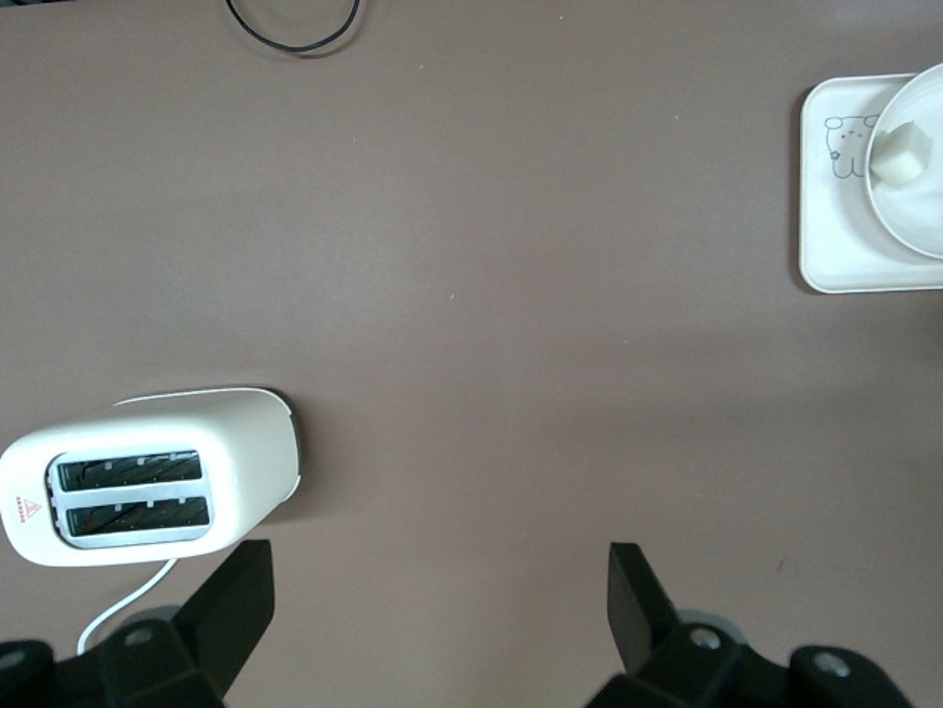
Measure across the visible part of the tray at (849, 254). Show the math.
Actual size ≈ 22.3 cm
Opposite edges: (860, 77), (872, 290)
Size in pixels = √((872 - 860)² + (290 - 77)²) = 213 px
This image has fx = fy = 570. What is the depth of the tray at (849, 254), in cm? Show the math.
Distance from the camera = focal length · actual size / size in pixels = 570 · 22.3 / 213 = 59.7 cm
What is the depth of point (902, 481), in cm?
63.7
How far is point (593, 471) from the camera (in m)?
0.647
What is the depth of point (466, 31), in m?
0.601
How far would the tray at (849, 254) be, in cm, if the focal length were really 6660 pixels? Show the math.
Distance from the camera = focal length · actual size / size in pixels = 6660 · 22.3 / 213 = 697.3 cm
